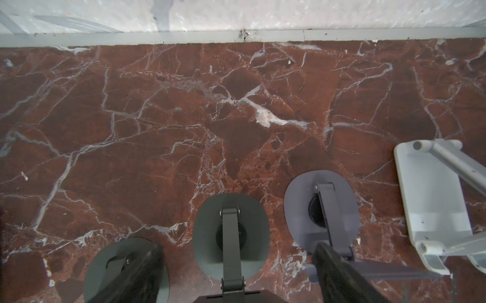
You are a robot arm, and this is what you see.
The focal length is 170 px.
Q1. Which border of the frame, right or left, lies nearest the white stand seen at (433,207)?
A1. Right.

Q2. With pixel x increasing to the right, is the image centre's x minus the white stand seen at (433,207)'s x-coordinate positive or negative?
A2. Negative.

